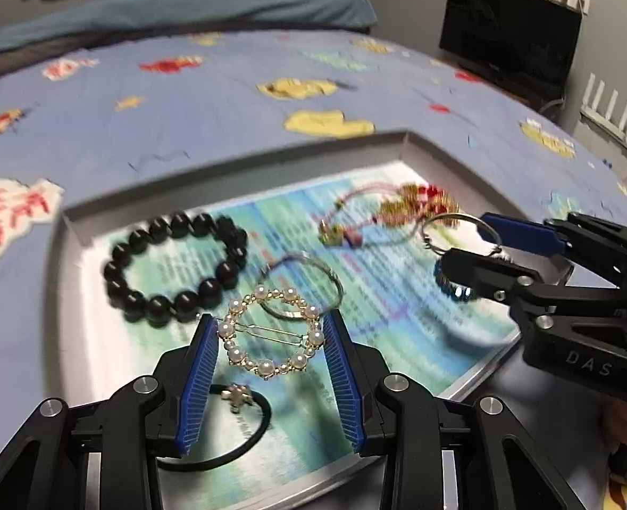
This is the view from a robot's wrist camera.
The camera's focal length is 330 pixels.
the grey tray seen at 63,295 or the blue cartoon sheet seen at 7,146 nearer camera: the grey tray
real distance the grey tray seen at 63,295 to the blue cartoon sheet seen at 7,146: 32.4 centimeters
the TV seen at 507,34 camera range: 102.6 centimeters
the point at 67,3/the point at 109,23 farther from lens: the point at 67,3
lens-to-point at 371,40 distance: 88.2 centimeters
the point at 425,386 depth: 15.0 centimeters
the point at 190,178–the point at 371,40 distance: 97.2 centimeters
